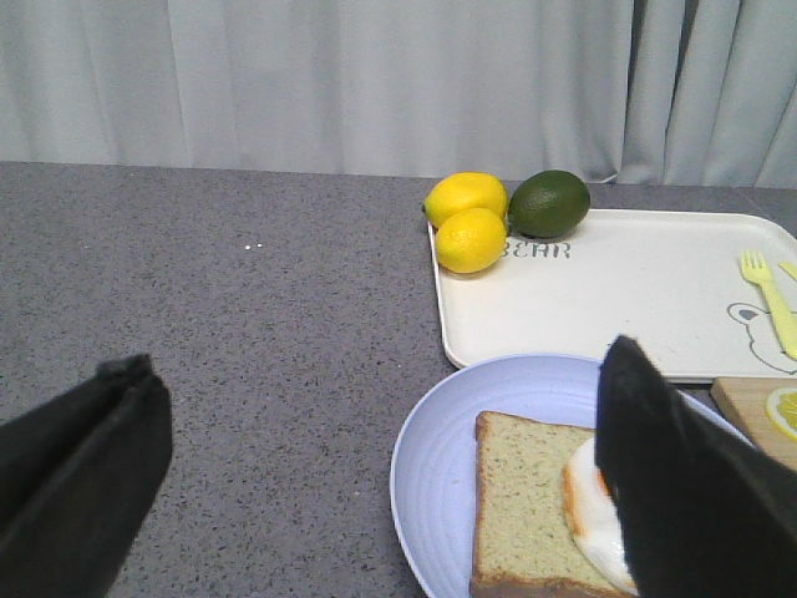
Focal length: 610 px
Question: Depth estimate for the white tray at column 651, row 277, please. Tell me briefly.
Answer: Close to 0.584 metres.

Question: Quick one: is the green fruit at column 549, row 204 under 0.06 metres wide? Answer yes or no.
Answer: no

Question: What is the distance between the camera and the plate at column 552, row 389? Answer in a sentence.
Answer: The camera is 0.425 metres from the plate at column 552, row 389.

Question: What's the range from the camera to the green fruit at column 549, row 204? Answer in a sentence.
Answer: The camera is 0.595 metres from the green fruit at column 549, row 204.

